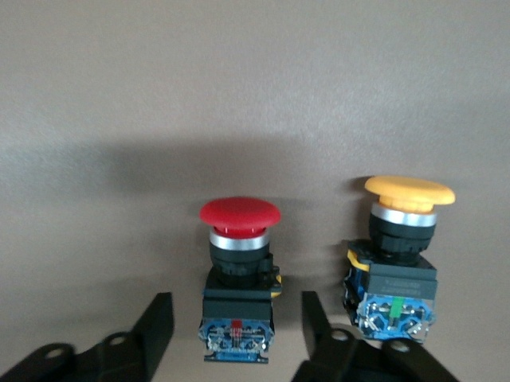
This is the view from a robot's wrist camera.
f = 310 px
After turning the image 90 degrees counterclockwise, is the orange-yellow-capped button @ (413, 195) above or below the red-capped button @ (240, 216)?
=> above
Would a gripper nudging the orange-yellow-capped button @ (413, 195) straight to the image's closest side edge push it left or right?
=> right
